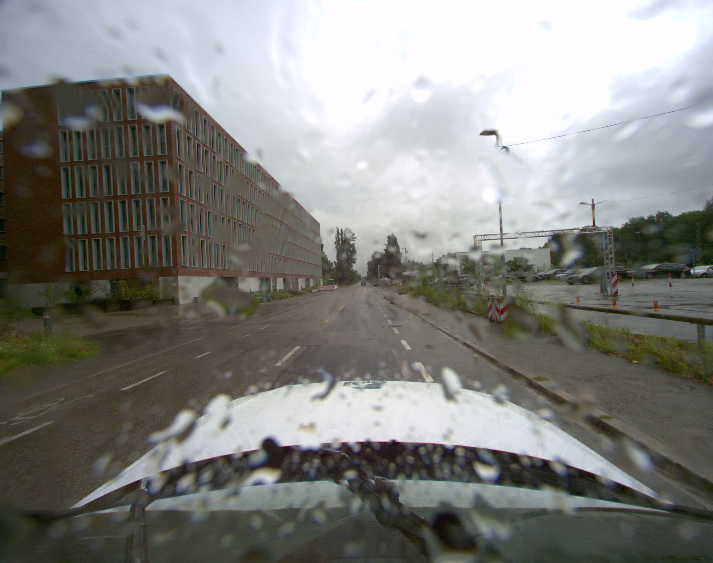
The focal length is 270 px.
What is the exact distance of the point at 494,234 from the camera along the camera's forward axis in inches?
535

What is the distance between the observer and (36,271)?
2529 centimetres

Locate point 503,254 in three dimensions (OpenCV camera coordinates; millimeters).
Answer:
(38112, -6871, 71625)

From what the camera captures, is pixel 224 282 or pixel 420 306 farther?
pixel 224 282

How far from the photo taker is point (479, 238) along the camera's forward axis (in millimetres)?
13661

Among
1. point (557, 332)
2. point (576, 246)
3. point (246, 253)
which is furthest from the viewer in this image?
point (576, 246)

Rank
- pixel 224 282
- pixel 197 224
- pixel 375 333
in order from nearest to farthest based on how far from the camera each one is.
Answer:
pixel 375 333, pixel 197 224, pixel 224 282

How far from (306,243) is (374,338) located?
2578 inches

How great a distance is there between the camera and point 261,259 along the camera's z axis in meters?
42.5

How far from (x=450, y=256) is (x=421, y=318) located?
232 feet

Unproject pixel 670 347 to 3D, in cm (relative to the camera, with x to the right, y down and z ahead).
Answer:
(465, 101, 402)

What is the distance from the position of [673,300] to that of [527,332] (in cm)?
793

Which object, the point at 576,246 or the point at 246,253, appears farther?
the point at 576,246

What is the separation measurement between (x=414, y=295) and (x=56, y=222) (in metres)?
34.5

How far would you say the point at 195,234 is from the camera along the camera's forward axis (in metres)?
27.0

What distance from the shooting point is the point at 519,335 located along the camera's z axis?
22.0ft

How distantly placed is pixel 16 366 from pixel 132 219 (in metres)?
24.5

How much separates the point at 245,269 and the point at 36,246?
18.8 metres

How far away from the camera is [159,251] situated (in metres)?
24.5

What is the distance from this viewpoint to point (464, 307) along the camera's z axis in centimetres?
1246

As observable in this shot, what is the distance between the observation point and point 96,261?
989 inches

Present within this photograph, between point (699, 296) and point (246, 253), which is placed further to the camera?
point (246, 253)

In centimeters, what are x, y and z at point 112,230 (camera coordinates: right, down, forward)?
(-2356, -466, 2527)
